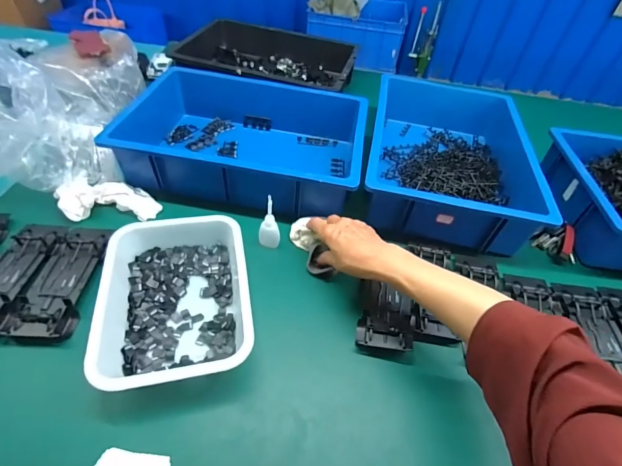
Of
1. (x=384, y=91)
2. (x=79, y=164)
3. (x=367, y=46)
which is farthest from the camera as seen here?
(x=367, y=46)

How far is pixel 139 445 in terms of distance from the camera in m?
0.39

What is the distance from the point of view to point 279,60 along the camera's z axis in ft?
3.51

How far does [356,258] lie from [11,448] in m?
0.44

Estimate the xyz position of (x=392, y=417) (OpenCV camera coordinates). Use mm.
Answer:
(103, 235, 446)

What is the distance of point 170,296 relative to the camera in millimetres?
515

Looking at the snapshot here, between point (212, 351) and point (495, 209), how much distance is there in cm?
48.0

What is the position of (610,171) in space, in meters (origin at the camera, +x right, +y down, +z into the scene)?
(0.596, -0.122, 0.699)

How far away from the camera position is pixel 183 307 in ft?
1.68

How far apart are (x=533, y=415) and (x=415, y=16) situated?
8.401 ft

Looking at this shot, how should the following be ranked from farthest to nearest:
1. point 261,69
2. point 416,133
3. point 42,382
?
point 261,69 → point 416,133 → point 42,382

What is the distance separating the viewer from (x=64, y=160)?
637 millimetres

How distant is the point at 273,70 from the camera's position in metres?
1.02

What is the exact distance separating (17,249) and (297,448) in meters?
0.50

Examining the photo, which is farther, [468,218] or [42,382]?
[468,218]

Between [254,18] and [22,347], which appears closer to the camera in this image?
[22,347]

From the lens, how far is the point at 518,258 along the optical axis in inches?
24.51

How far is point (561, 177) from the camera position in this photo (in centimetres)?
71.4

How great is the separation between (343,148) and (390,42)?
1537mm

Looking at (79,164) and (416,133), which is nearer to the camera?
(79,164)

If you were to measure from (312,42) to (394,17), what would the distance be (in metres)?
1.48

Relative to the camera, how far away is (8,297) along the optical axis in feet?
1.56

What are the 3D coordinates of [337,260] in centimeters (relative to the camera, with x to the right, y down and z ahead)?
(3.8, 4.0, 50.4)
